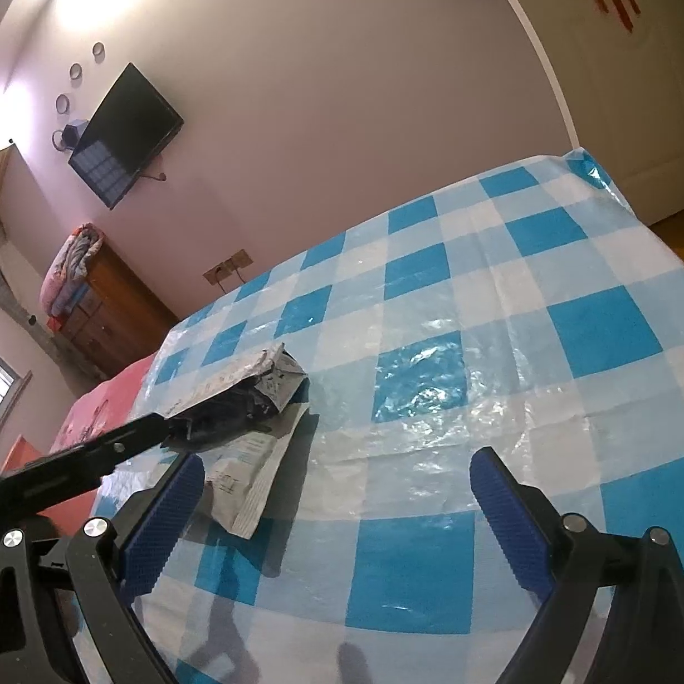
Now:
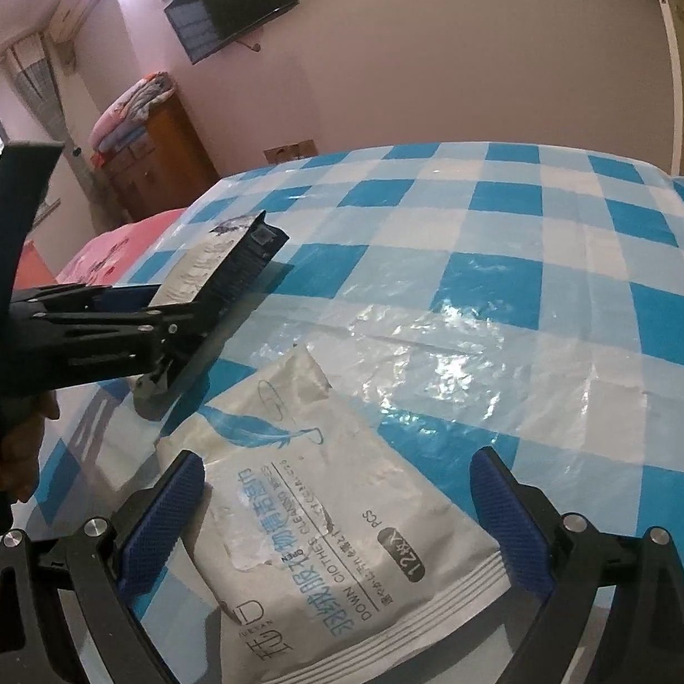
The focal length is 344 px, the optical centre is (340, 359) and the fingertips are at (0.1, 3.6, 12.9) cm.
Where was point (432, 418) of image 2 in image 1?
[400, 518]
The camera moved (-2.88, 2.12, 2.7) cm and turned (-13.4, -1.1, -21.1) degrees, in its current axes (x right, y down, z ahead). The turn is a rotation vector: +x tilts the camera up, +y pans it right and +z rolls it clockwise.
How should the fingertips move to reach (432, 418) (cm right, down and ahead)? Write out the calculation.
Same point in image 1: (400, 518)
Lens distortion: large, but it has little effect on this depth
Corrected for the turn = (400, 518) rotated by (13.4, 1.1, 21.1) degrees = (359, 441)
Disparity in x = 359 - 432 = -73 px
Pixels from centre = 359 - 340 = 19 px
Depth = (focal length × move right - pixels from centre × move ahead) / disparity = (344 × (-2.88) - 19 × 2.7) / (-73) = (-990.72 - 51.3) / (-73) = -1042.02 / (-73) = 14.3 cm
Right of the camera = (x - centre x) × depth / focal length = (432 - 340) × 14.3 / 344 = 3.8 cm
Down from the camera = (y - centre y) × depth / focal length = (418 - 359) × 14.3 / 344 = 2.5 cm
From the fingertips = (right, down, depth) - fingertips = (3.8, 2.5, 14.3) - (0.1, 3.6, 12.9) = (3.7, -1.1, 1.4) cm
Is that point where the fingertips would close? no
